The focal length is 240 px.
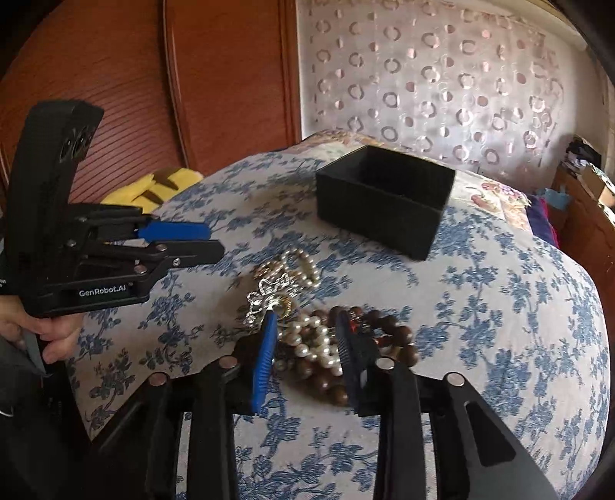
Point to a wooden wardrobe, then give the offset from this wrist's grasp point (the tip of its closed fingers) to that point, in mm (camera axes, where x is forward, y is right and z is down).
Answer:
(153, 96), offset (437, -553, -625)

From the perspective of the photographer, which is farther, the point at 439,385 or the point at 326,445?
the point at 326,445

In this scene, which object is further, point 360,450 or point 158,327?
point 158,327

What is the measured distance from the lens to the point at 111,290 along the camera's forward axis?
3.23 inches

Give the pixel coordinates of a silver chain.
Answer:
(268, 292)

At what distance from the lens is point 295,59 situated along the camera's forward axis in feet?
5.369

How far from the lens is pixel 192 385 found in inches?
2.45

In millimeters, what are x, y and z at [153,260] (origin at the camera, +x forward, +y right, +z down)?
(112, -84, 1)

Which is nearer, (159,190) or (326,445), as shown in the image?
(326,445)

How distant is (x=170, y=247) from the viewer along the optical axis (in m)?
0.129

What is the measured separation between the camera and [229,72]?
75.6cm

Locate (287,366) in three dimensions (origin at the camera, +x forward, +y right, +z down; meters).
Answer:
(0.143, -0.012, 0.070)

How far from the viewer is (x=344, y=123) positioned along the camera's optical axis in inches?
76.83

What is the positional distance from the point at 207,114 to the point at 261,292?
0.953 m

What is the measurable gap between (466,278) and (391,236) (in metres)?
0.086

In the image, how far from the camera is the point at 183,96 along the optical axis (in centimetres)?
64.6

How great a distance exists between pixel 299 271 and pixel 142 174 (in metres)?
0.832

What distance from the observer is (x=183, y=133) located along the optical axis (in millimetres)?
732

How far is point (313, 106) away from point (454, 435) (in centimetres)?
247.5
